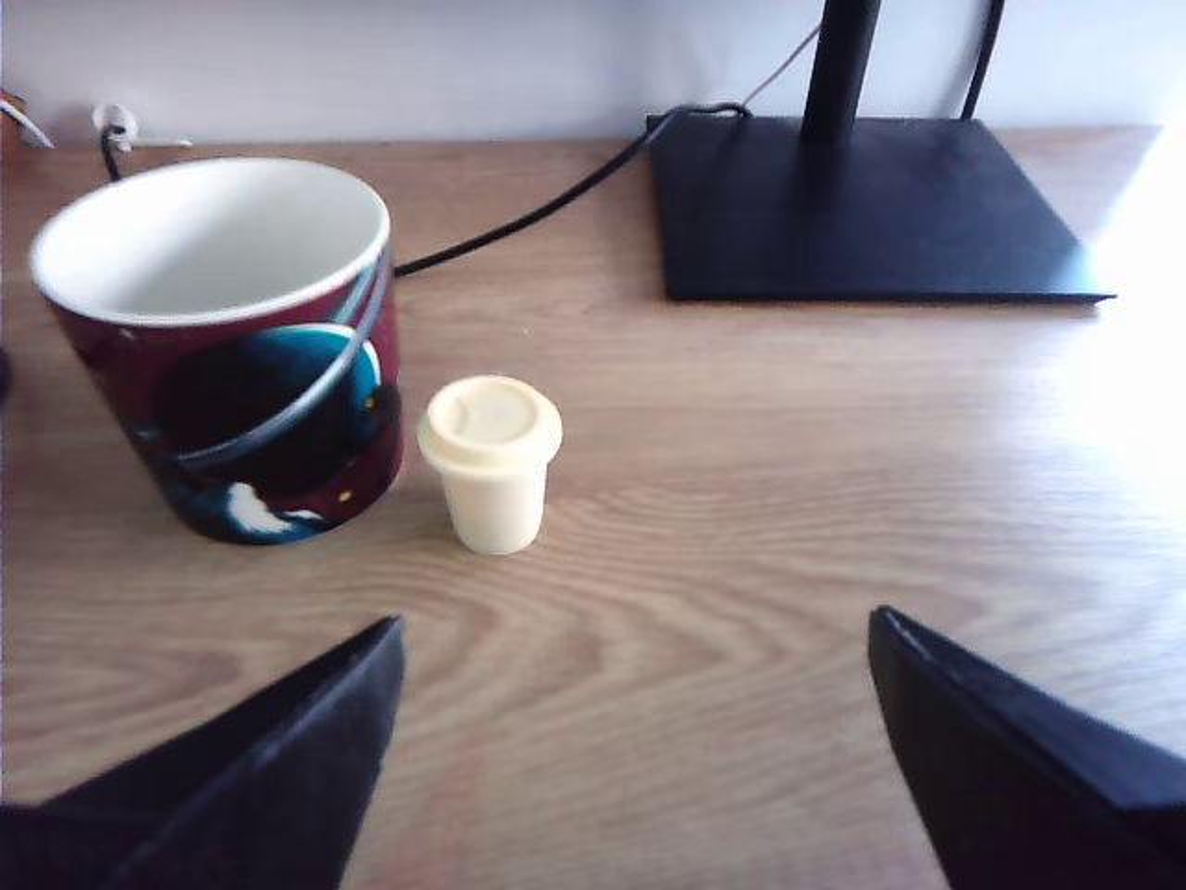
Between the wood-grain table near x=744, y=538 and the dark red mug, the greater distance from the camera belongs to the wood-grain table.
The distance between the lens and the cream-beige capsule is 20.9 cm.
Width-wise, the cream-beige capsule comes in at 3.3 cm.
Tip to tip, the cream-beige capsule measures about 4.8 cm.
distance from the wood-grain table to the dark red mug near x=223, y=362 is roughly 14.6 cm
